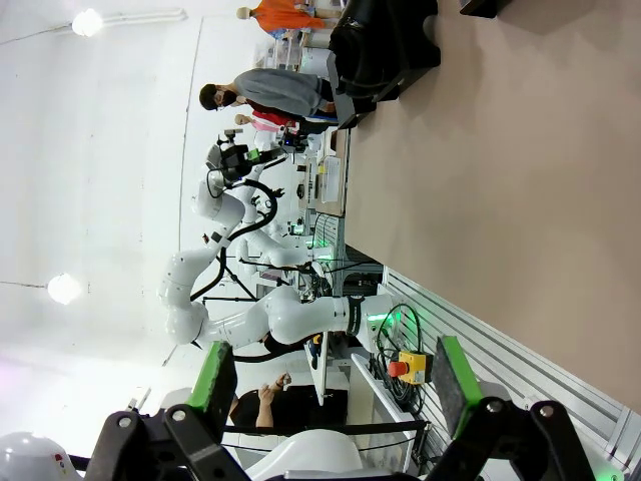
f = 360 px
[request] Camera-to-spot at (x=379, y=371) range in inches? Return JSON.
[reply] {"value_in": 44.7}
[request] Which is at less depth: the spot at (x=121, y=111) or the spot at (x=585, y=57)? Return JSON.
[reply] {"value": "spot at (x=585, y=57)"}
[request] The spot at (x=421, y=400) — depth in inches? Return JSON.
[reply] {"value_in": 34.4}
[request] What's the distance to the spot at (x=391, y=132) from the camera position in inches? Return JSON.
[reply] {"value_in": 32.9}
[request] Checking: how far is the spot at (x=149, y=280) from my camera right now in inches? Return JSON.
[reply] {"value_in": 192.2}
